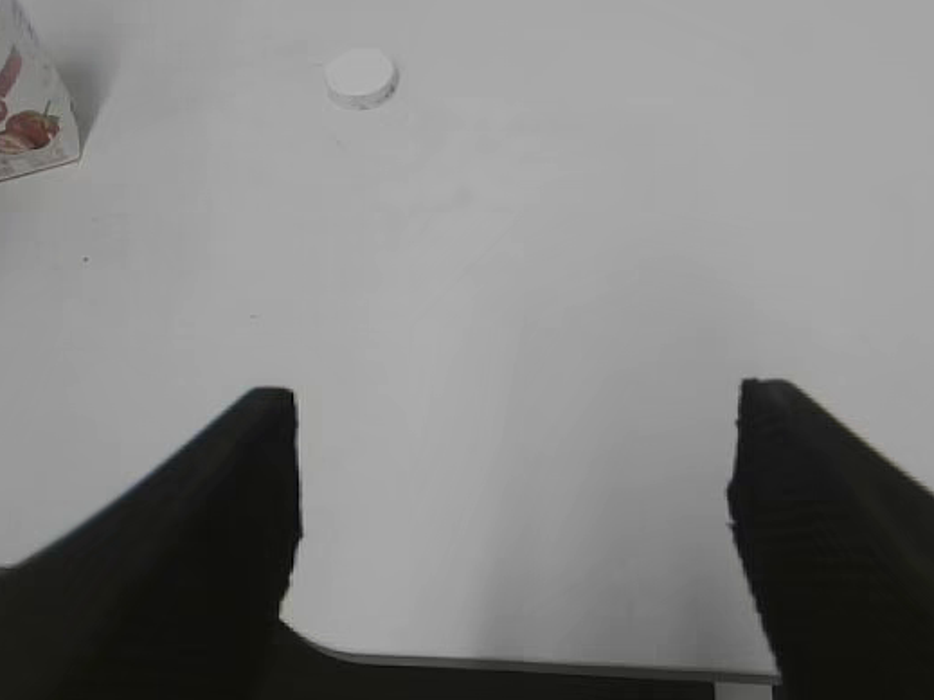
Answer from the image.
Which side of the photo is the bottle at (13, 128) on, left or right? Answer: Left
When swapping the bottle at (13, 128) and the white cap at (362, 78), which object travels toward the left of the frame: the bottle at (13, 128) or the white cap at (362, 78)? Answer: The white cap
